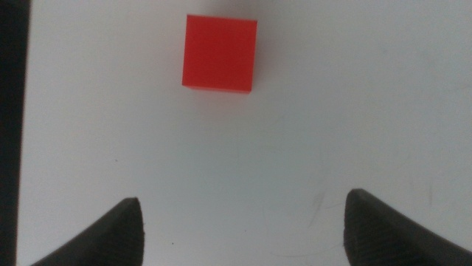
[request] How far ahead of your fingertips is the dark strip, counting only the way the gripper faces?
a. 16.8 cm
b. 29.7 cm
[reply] a. 16.8 cm
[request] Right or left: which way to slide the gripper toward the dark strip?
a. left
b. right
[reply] a. left
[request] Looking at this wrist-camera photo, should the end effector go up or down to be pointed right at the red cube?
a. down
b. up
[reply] b. up
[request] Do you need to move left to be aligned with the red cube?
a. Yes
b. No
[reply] a. Yes
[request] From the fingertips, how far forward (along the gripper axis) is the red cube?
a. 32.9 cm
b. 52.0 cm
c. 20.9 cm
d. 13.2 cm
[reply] d. 13.2 cm
